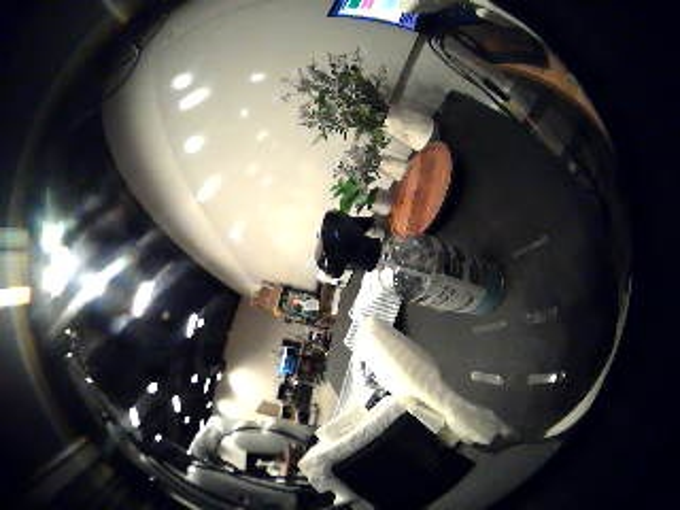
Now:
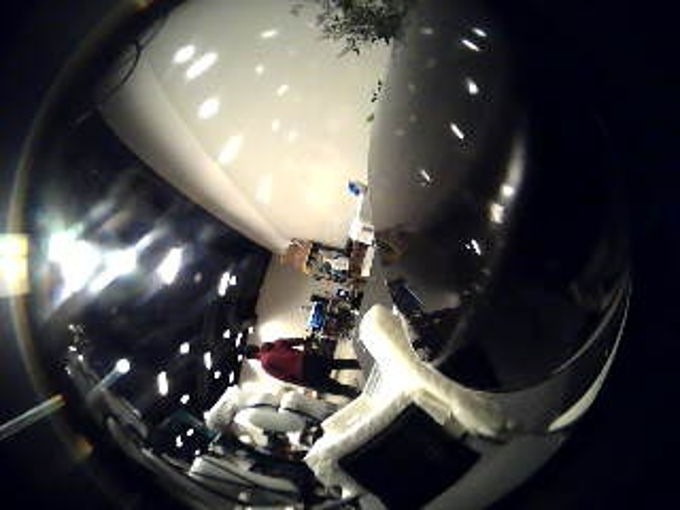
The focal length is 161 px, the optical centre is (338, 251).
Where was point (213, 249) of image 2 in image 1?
[182, 287]
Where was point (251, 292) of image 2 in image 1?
[218, 337]
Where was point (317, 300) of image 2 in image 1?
[288, 345]
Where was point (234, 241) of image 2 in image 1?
[204, 281]
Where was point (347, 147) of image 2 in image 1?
[316, 202]
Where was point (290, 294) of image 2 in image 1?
[258, 340]
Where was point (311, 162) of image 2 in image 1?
[285, 212]
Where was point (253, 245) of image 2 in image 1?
[223, 287]
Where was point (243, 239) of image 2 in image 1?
[212, 279]
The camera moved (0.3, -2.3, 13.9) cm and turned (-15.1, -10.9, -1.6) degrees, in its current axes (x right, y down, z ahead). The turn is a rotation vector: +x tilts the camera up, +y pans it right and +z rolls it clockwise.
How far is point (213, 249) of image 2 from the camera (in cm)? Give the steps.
In image 1: (182, 287)
Lens distortion: too large to triangulate
Estimated depth ≈ 344.3 cm
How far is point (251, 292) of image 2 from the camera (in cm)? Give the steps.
In image 1: (218, 337)
Lens distortion: too large to triangulate
Estimated depth ≈ 539.1 cm
